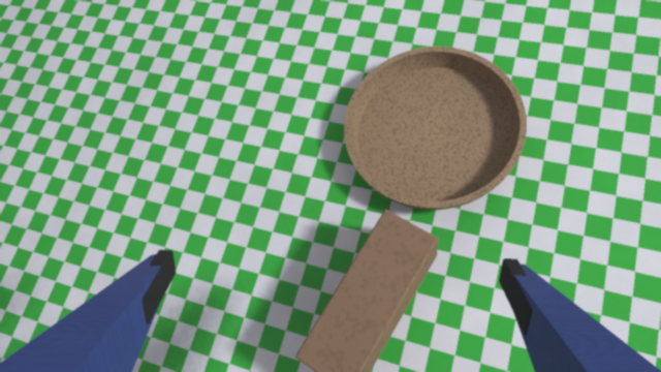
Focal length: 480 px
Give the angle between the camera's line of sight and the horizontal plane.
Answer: 68 deg
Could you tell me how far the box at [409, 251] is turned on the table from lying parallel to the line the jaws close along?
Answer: 59 deg
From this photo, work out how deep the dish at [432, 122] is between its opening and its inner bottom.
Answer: 0.6 in
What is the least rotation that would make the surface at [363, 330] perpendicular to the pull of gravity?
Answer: 0 deg
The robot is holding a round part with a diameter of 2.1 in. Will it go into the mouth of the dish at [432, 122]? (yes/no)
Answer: yes
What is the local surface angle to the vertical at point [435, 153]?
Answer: 90 deg
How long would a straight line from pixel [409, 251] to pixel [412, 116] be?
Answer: 4.4 in
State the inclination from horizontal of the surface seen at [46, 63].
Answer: 0 deg
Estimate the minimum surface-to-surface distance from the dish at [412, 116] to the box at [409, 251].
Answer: 0.6 in
